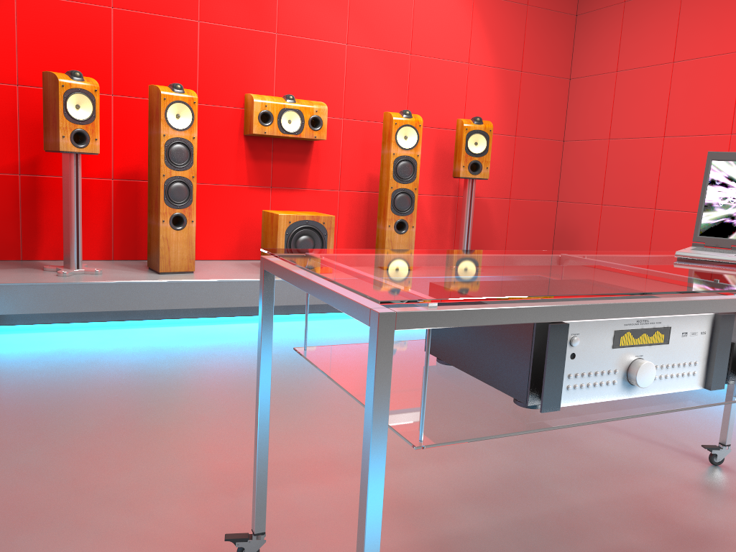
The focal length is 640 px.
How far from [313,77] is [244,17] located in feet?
1.89

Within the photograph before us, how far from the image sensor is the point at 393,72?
4562mm

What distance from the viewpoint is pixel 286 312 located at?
3.88m

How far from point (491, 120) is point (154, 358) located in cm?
329

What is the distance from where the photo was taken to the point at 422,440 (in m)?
0.90

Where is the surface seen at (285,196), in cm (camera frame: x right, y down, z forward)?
(-56, -54, 437)

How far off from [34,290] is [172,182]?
90cm

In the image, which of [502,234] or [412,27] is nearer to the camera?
[412,27]

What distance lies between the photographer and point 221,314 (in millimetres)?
3711

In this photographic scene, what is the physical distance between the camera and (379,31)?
4466mm

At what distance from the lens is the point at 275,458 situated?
1.91 m

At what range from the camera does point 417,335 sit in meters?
3.55

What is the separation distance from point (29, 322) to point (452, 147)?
3.12 meters

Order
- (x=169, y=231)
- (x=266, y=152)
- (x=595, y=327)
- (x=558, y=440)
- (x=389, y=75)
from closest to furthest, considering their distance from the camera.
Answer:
(x=595, y=327) < (x=558, y=440) < (x=169, y=231) < (x=266, y=152) < (x=389, y=75)

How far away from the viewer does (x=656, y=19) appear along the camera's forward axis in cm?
447

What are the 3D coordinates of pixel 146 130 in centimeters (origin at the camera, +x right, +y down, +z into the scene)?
(-137, -90, 393)

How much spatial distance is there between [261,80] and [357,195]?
3.37ft

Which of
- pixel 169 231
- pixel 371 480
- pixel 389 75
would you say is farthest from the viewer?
pixel 389 75

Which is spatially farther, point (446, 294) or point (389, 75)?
point (389, 75)

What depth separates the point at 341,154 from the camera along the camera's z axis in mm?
4498

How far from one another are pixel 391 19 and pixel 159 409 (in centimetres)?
333

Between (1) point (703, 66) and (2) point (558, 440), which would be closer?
(2) point (558, 440)

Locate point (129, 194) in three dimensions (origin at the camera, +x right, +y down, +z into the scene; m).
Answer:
(-1.48, -0.50, 3.94)
